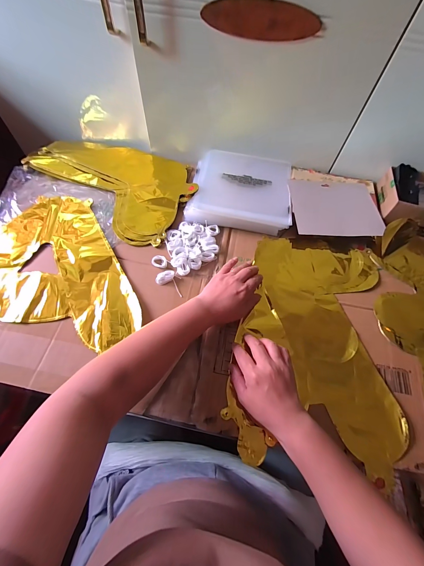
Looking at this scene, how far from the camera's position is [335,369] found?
41.8 centimetres

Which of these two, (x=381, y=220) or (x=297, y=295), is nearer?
(x=297, y=295)

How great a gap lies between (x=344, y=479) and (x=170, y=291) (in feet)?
1.191

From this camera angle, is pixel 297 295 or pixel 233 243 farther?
pixel 233 243

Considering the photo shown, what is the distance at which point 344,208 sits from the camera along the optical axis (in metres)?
0.572

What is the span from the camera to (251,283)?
428 millimetres

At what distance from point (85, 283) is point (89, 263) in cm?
4.4

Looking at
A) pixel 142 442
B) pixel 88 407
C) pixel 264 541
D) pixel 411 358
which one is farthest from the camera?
pixel 142 442

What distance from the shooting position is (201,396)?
39.0 cm

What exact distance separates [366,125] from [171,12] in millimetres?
449

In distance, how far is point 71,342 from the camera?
41.7 cm

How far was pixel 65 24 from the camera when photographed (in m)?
0.617

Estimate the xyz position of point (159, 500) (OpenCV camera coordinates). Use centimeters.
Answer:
(-8.0, 33.2, 37.9)

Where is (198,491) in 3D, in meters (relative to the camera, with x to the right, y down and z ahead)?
(-0.022, 0.328, 0.390)

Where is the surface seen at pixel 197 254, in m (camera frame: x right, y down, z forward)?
(-0.028, -0.057, 0.490)

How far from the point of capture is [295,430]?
324 millimetres

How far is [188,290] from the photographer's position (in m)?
0.470

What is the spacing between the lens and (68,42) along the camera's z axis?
0.645 metres

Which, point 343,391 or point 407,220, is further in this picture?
point 407,220

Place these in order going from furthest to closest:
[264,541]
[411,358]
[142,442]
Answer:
[142,442]
[411,358]
[264,541]

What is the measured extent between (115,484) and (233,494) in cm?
19.7

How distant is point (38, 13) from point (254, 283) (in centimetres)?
79.8

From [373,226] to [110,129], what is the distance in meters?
0.734
